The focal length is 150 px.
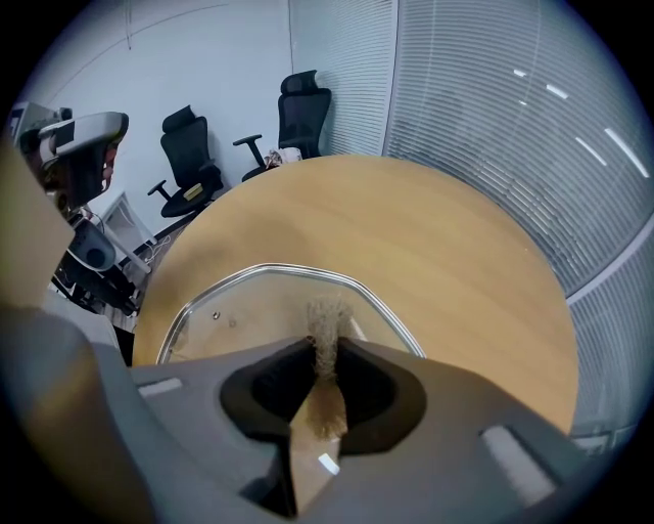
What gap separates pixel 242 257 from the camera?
0.211 meters

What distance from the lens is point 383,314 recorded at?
15.8 cm

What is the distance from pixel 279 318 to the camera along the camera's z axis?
0.158 meters

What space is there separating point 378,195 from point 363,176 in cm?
10.3

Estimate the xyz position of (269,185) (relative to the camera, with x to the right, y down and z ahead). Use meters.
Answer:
(-0.145, -0.186, 0.344)

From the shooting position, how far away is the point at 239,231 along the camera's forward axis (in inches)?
9.63

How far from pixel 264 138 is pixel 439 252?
6.309 ft

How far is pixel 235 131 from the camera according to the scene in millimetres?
1135

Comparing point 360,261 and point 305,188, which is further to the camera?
point 305,188

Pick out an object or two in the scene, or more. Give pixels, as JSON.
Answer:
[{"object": "scrubber", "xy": [327, 317]}]

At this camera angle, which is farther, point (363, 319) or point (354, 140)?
point (354, 140)

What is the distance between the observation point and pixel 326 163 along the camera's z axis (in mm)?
430

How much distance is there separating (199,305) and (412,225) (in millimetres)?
352

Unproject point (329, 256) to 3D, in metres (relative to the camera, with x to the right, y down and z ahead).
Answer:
(0.002, -0.007, 0.212)

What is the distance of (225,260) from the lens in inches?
8.16

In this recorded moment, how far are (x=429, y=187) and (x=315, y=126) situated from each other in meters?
1.006

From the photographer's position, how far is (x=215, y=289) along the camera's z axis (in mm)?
171

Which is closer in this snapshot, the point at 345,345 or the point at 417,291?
the point at 345,345
